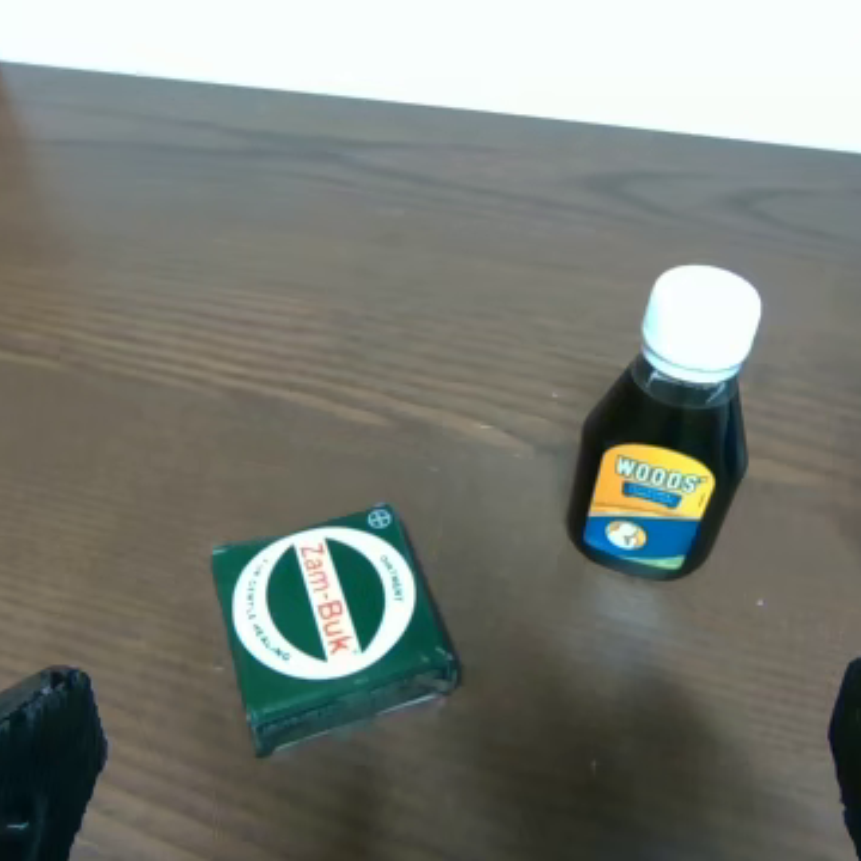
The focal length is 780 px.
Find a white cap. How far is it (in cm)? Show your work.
Pixel: (706, 302)
Endpoints: (681, 379), (718, 268)
Apparent size = √((718 − 681)² + (379 − 268)²) = 117 px
True size ≈ 3.4 cm
Distance from the camera = focal length × true size / apparent size = 780 × 3.4 / 117 = 22.7 cm
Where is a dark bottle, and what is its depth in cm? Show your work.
Pixel: (663, 434)
Endpoints: (602, 403), (746, 439)
Apparent size = √((746 − 602)² + (439 − 403)²) = 148 px
True size ≈ 4.6 cm
Distance from the camera = focal length × true size / apparent size = 780 × 4.6 / 148 = 24.2 cm
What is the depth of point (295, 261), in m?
0.43
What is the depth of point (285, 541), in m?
0.26
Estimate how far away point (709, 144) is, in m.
0.55
